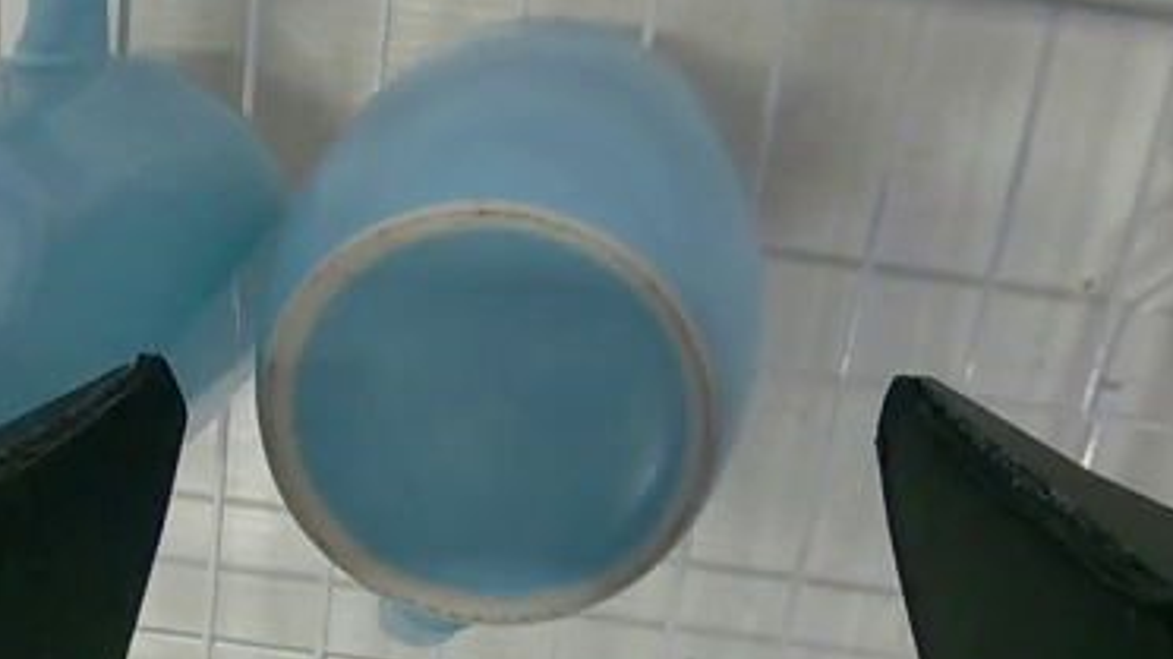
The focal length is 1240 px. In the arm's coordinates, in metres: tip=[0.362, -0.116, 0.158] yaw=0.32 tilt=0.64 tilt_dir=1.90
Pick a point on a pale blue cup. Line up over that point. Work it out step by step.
Pale blue cup: pixel (512, 282)
Spot straight below the gripper: (528, 383)
Error right in the image ~ -0.002 m
Error up in the image ~ 0.013 m
Image right, in the arm's axes = (cos(yaw), sin(yaw)) = (cos(0.32), sin(0.32)) = (0.949, 0.315)
Image up, in the arm's axes = (-sin(yaw), cos(yaw)) = (-0.315, 0.949)
Move = error right * image right + error up * image up = -0.002 * (0.949, 0.315) + 0.013 * (-0.315, 0.949) = (-0.006, 0.012) m
Goal = tip + move = (0.362, -0.116) + (-0.006, 0.012) = (0.356, -0.104) m
Length of the move = sqrt((-0.006)**2 + 0.012**2) = 0.013 m
Lined up before the move (within 0.02 m)? 0.013 < 0.02, so yes
